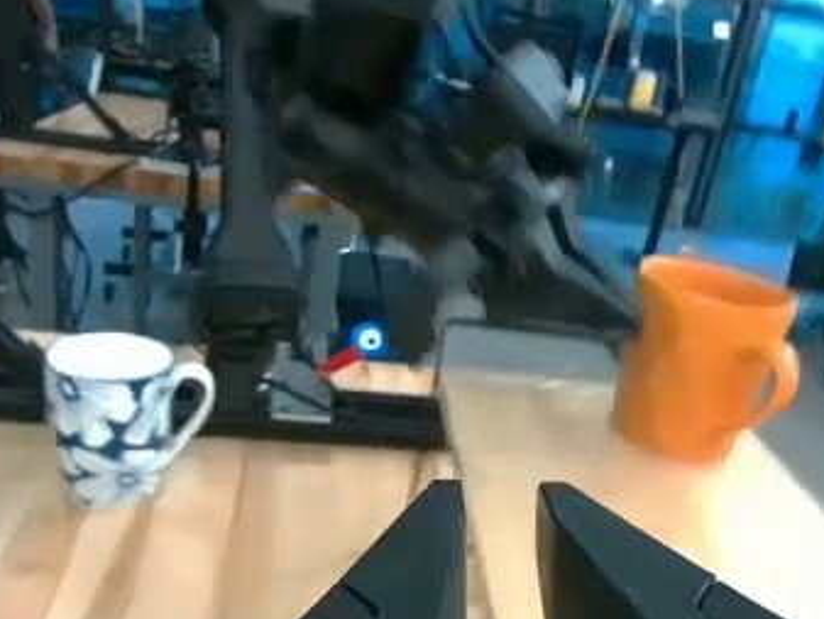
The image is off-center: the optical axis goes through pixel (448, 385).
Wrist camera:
Along the camera's axes (x right, y down, z forward), how many cm is the orange mug from the gripper's fingertips in x, in y, and in z? Make each value positive if it lies on that axis's positive side of the fingertips. Answer: (12.7, -3.0, 30.9)
